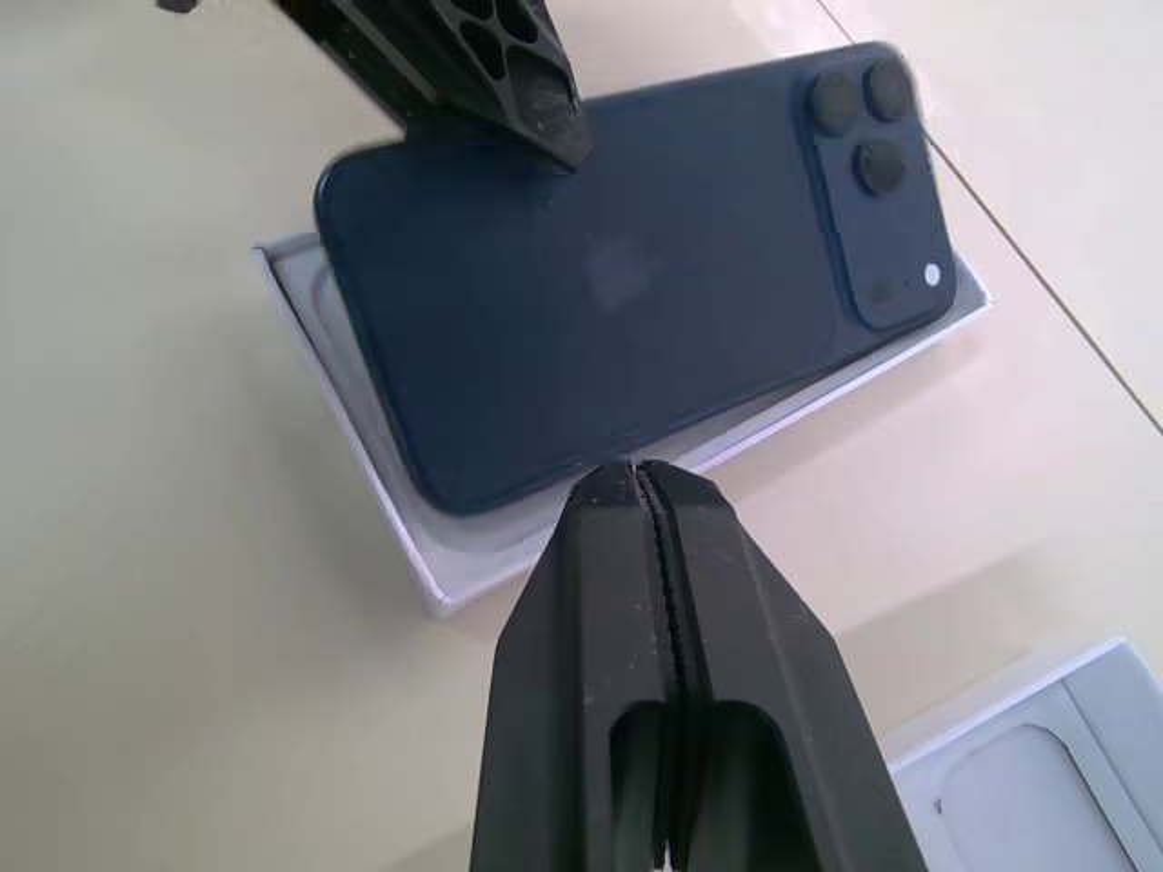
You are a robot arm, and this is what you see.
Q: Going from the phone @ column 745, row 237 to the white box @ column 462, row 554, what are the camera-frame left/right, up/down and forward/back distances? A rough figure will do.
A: 65 millimeters left, 74 millimeters down, 30 millimeters back
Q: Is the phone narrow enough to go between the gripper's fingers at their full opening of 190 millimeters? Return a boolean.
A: true
